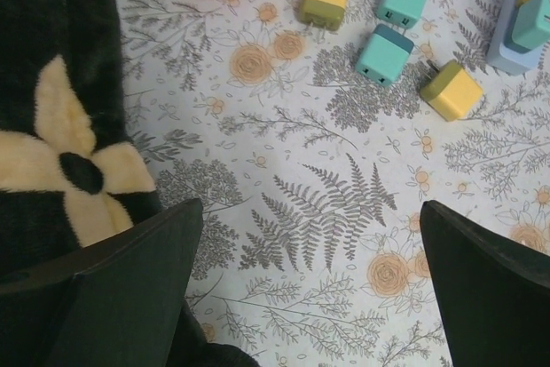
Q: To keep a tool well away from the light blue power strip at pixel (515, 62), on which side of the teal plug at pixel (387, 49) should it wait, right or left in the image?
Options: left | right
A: left
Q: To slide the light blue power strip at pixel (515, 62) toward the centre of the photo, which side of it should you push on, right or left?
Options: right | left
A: right
